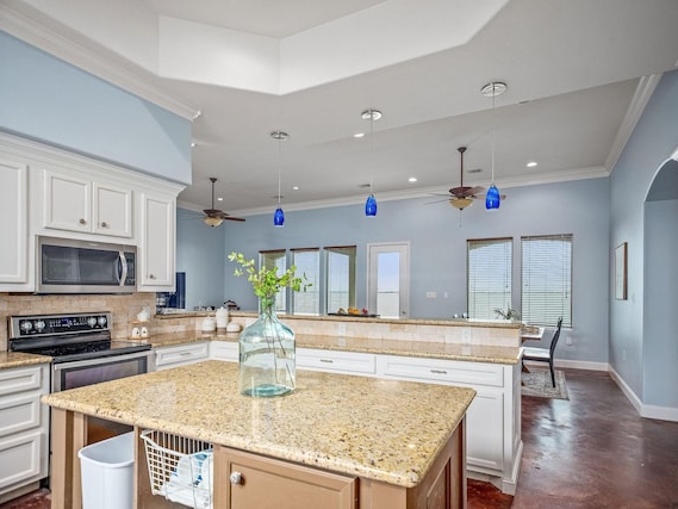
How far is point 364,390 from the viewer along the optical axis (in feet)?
5.53

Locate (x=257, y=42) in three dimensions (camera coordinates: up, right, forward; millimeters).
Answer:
(1553, -592, 2991)

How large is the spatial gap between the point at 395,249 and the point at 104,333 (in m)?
5.26

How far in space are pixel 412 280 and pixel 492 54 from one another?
5.23m

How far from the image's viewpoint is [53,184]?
272cm

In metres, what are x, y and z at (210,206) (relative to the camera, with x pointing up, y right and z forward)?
(1.04, -2.80, 8.91)

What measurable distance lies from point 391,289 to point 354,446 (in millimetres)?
6650

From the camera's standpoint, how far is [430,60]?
2587mm

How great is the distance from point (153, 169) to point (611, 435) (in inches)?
177

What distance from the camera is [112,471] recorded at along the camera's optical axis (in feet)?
4.54

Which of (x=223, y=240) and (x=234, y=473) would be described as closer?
(x=234, y=473)

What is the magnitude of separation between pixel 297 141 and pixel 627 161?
155 inches

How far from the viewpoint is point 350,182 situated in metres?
7.01

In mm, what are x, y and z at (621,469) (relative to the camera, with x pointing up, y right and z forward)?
(-1542, 2030, 2922)

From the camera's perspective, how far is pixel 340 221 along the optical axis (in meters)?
8.22

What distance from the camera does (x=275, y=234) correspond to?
8.97 meters

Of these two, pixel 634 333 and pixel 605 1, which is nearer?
pixel 605 1

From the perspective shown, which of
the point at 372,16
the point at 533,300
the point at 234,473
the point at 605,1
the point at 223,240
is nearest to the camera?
the point at 234,473

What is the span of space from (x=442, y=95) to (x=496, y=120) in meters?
1.54

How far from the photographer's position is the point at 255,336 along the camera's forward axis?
5.13 ft

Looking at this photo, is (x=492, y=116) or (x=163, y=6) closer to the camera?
(x=163, y=6)

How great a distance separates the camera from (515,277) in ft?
21.8

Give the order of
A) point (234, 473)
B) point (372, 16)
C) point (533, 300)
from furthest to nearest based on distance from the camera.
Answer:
point (533, 300) > point (372, 16) > point (234, 473)
